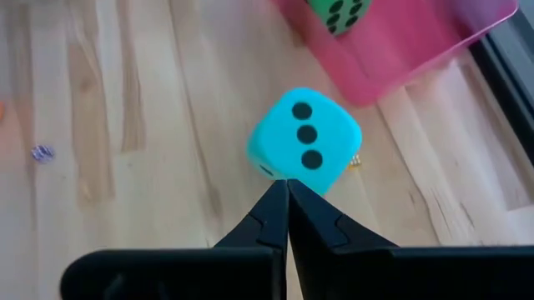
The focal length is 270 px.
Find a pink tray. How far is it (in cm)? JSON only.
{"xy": [409, 34], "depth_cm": 34.1}
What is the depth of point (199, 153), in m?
0.307
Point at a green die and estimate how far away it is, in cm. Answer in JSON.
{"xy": [340, 12], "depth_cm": 29.7}
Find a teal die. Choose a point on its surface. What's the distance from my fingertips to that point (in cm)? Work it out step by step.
Where the fingertips would meet: pixel (291, 194), depth: about 10.9 cm
Teal die: pixel (304, 142), depth: about 22.5 cm
Ahead = object depth - fingertip depth = 22.5 - 10.9 = 11.6 cm
Right of the fingertips: about 2.3 cm
Down from the fingertips: about -2.3 cm
Distance = sqrt(ahead^2 + right^2 + down^2) = sqrt(11.6^2 + 2.3^2 + (-2.3)^2) = 12.0 cm
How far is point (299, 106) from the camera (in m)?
0.234
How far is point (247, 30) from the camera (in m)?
0.352
